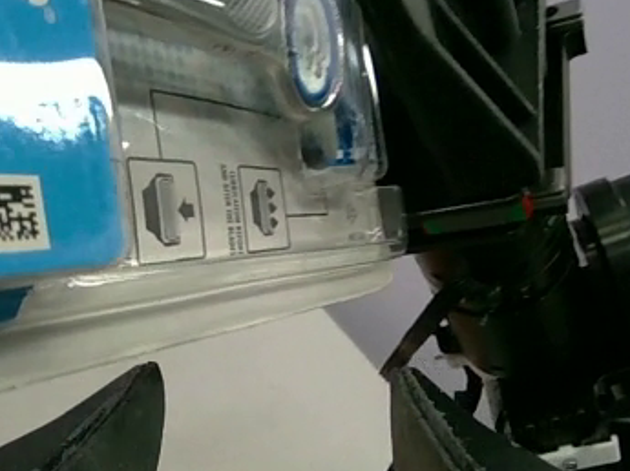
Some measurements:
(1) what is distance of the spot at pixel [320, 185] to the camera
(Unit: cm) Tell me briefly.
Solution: The range from the camera to the spot at pixel [320, 185] is 15.6 cm.
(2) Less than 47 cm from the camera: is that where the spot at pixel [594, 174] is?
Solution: no
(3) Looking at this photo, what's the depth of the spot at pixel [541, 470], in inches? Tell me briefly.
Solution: The camera is separated from the spot at pixel [541, 470] by 3.5 in.
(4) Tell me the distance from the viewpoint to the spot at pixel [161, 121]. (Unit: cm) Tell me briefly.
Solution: The range from the camera to the spot at pixel [161, 121] is 11.4 cm.
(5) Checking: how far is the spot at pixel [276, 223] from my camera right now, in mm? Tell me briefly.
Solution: The distance from the camera to the spot at pixel [276, 223] is 139 mm.
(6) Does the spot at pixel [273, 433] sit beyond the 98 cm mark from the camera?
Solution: no
